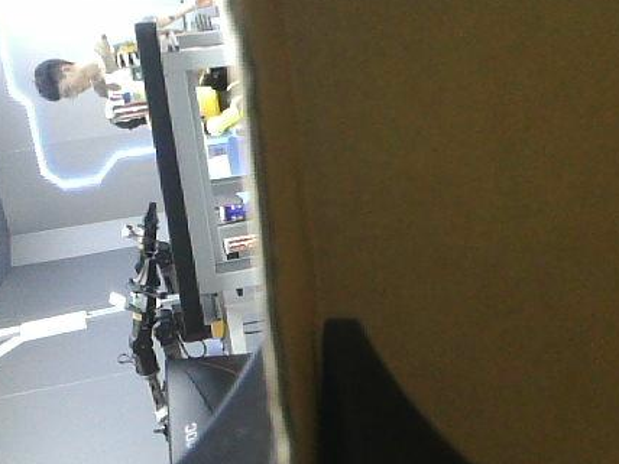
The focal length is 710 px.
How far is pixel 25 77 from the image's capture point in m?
6.242

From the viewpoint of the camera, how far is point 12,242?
6550mm

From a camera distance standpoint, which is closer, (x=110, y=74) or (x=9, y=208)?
(x=110, y=74)

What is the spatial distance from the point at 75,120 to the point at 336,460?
6693 mm

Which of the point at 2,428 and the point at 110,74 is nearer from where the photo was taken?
the point at 110,74

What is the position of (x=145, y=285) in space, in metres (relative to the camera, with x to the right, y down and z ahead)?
(-0.505, 0.164, 2.219)

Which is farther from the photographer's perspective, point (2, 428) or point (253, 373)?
point (2, 428)

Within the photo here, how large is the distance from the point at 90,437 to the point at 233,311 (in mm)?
2973

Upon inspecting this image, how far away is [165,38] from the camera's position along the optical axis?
76.46 inches

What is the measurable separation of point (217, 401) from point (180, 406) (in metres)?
0.103

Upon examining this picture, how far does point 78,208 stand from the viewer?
6.607m

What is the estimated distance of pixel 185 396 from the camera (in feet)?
6.107

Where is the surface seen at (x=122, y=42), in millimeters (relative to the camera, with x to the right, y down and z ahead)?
(-818, -830, 3087)

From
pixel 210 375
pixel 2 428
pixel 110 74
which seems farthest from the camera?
pixel 2 428

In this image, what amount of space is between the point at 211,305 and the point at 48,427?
3.246m

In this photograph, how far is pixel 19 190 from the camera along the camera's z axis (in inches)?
255.16

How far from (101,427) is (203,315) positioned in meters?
3.048

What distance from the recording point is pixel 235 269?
6.788 feet

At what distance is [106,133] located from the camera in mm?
6451

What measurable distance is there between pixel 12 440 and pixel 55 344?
1029 mm

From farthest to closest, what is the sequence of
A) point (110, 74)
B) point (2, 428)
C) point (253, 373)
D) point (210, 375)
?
point (2, 428), point (110, 74), point (210, 375), point (253, 373)

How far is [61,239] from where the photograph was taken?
6615 millimetres

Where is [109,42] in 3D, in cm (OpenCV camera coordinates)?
(-89.7, -85.0, 316.5)
